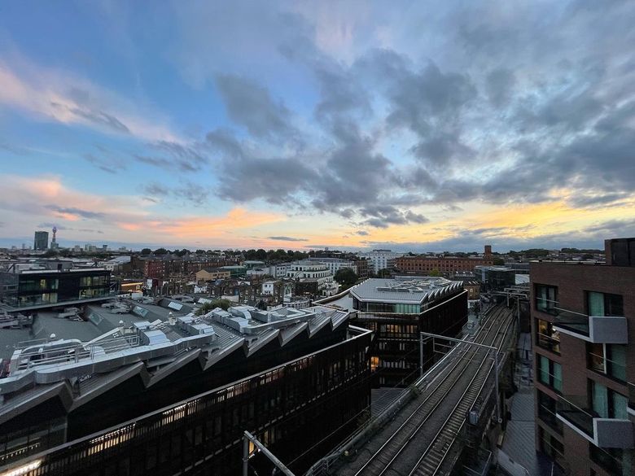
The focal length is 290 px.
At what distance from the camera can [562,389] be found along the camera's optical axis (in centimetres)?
2112

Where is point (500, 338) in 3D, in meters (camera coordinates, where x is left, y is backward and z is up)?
(-36.29, -57.16, -19.88)

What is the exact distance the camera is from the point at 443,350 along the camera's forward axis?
61.5m

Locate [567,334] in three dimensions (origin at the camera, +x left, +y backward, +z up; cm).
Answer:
(-1638, -1889, -630)

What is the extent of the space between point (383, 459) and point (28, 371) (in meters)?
23.4

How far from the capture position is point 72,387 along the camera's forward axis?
620 inches

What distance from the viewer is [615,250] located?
1819 cm

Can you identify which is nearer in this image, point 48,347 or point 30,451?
point 30,451

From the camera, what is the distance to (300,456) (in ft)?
86.3

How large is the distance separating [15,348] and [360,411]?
111 feet

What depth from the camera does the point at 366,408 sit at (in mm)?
35781

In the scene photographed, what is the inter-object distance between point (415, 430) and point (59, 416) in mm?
26383

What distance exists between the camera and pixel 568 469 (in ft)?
68.2

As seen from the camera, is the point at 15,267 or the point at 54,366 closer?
the point at 54,366

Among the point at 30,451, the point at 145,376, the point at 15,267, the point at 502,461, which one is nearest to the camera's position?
the point at 30,451

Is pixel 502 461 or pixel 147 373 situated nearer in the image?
pixel 147 373

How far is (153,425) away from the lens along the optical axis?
1703cm

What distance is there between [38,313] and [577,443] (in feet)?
194

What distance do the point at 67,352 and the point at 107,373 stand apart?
10.3 feet

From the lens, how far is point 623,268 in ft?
53.0

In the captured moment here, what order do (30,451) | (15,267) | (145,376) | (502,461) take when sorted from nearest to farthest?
1. (30,451)
2. (145,376)
3. (502,461)
4. (15,267)

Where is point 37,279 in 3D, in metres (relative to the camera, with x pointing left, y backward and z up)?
(45.80, -47.00, -6.78)

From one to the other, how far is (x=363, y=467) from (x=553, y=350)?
17050 millimetres
